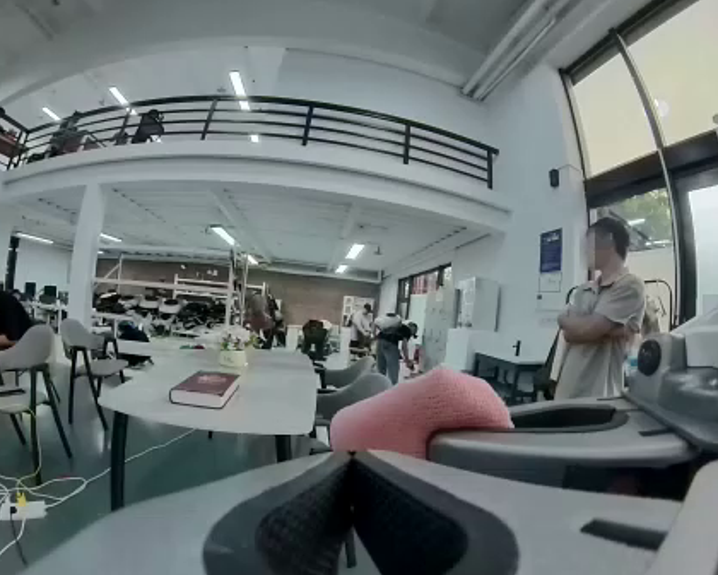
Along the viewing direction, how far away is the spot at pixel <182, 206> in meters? It's about 3.92 metres away.
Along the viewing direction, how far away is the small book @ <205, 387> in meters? It's about 0.66 metres away.
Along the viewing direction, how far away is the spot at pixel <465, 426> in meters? It's about 0.10 metres away.
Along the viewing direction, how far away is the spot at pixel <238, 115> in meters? It's about 3.00 metres away.
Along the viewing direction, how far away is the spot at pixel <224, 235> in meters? It's about 4.47 metres away.
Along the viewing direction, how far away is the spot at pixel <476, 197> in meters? It's about 3.21 metres away.
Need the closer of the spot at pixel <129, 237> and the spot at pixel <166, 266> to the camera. Closer: the spot at pixel <129, 237>
